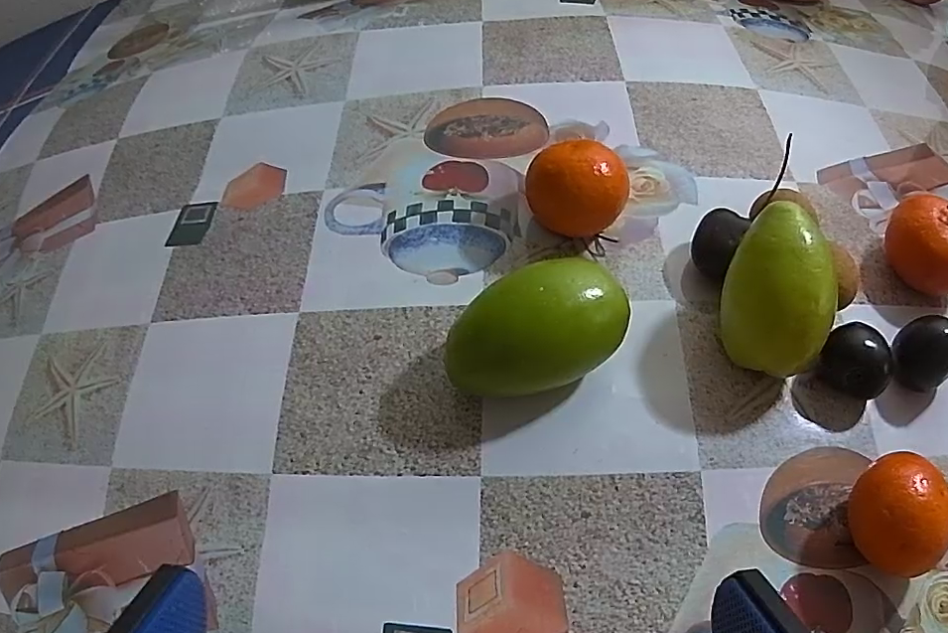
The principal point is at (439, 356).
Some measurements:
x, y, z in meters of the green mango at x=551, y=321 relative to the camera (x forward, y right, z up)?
(0.165, 0.027, 0.019)
